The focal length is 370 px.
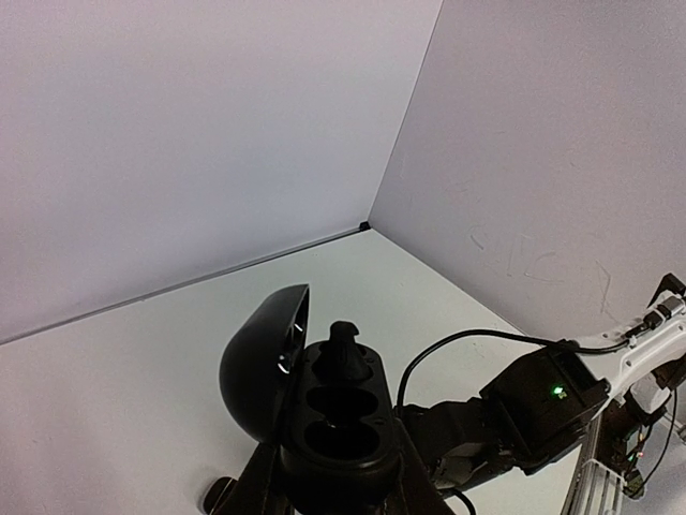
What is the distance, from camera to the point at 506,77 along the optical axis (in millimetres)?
685

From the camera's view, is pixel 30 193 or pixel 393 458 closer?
pixel 393 458

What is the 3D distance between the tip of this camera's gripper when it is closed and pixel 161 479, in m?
0.358

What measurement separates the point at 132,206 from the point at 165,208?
5.8 cm

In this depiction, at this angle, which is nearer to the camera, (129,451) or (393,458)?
(393,458)

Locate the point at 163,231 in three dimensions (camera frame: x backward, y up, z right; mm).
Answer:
(-540, 32, -269)

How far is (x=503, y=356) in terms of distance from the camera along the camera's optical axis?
0.667 m

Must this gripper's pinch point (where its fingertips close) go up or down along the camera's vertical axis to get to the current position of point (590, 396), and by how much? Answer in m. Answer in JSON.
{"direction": "down", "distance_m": 0.054}

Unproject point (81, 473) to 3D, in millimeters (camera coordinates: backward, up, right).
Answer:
(-287, -247, -278)

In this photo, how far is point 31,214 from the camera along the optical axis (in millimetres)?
353

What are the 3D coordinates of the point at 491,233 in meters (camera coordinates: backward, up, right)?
(-0.806, 0.042, 0.374)

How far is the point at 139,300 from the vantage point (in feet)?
1.791

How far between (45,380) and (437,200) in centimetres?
88.1

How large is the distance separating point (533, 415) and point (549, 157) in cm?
64.3

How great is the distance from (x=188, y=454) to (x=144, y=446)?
0.054 m

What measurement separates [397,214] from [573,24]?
655 millimetres

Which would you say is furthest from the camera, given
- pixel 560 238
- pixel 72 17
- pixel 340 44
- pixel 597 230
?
pixel 560 238

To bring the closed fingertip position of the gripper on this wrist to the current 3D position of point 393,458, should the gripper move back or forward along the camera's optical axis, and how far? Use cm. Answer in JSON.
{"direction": "back", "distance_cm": 2.9}

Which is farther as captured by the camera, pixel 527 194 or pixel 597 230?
pixel 527 194

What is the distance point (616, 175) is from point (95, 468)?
0.979m

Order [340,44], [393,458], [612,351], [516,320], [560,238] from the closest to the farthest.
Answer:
[393,458] → [612,351] → [340,44] → [560,238] → [516,320]

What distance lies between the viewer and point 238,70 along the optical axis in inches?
18.95

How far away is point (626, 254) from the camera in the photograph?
1.972 feet

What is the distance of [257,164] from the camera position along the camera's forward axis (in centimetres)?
61.9

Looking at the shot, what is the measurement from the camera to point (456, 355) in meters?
0.639

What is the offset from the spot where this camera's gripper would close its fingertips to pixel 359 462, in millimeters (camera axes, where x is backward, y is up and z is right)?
(35, 15, 5)

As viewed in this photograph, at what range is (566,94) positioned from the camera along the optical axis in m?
0.610
